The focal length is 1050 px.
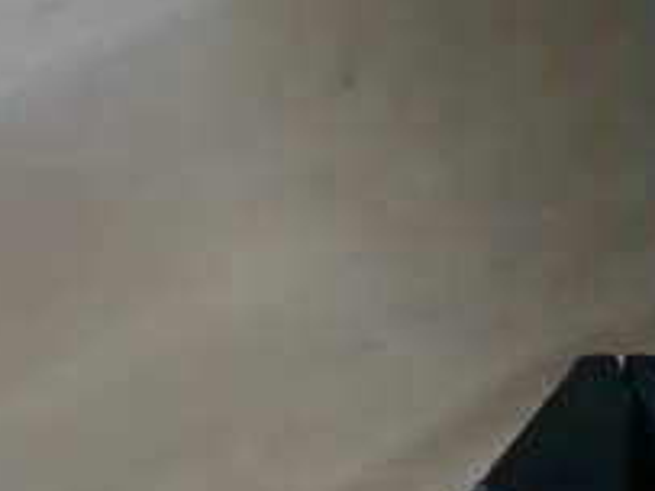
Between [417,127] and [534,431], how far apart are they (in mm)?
111

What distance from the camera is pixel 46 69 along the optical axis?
6.69 inches

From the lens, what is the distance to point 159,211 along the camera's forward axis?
0.175 metres

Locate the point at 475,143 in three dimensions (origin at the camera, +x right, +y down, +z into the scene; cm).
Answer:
(2.8, -1.9, 19.1)

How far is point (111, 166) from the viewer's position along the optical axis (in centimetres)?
17.3

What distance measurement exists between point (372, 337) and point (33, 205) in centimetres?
6.0

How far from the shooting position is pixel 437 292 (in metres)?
0.190

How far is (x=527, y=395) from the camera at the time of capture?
7.68 inches

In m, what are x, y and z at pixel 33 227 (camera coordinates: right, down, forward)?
(-0.044, -0.003, 0.170)

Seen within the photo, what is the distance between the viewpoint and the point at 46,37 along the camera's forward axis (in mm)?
170

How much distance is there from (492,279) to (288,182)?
42 mm

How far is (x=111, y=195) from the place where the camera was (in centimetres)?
17.3

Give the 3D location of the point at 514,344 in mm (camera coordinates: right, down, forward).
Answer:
(35, 18, 194)

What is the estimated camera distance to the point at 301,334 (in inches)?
7.18

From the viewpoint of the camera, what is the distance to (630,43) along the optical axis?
0.659ft

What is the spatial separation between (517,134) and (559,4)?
0.089ft

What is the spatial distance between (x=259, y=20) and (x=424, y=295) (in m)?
0.056

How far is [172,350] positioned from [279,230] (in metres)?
0.026
